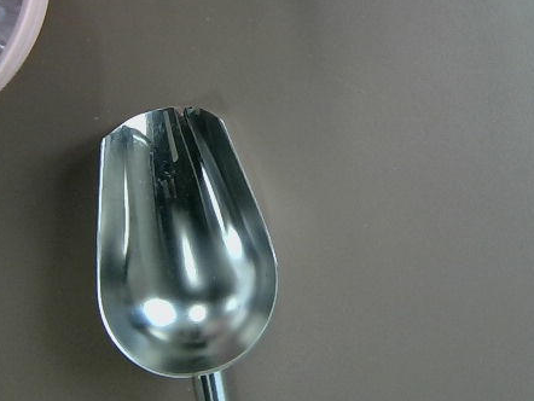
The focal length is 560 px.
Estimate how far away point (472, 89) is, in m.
0.357
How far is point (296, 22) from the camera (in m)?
0.345
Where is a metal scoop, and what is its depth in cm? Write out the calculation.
Pixel: (186, 260)
Opposite edges: (186, 108), (186, 376)
Apparent span = 376 - 108 = 268 px
Real span: about 14.7 cm
Distance from the camera = focal length * real span / apparent span = 560 * 14.7 / 268 = 30.7 cm
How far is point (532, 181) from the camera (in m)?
0.363
